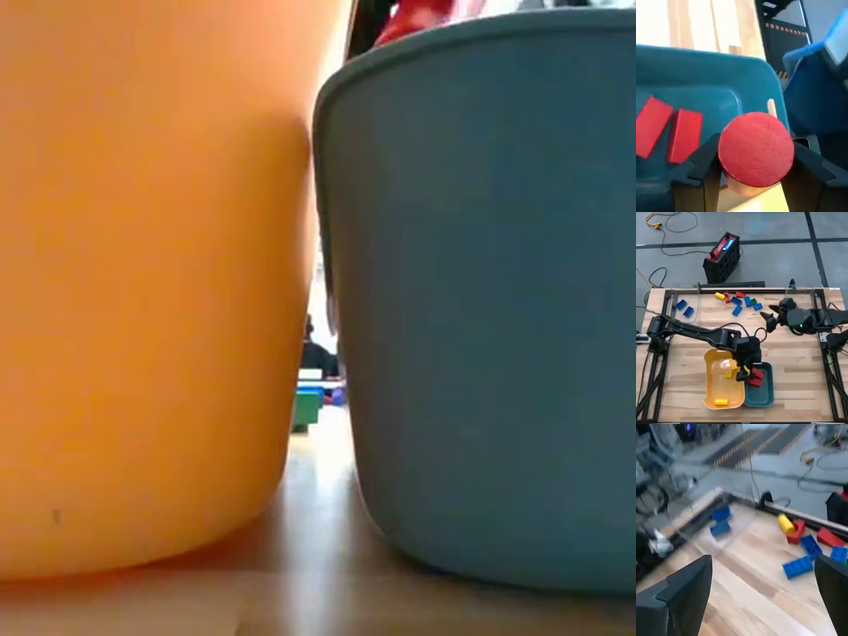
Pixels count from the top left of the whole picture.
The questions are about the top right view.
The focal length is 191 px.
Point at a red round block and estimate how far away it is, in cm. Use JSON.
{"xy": [756, 149], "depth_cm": 7.4}
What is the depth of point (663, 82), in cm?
23.4
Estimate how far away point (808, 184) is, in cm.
6.4
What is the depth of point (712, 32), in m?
0.311
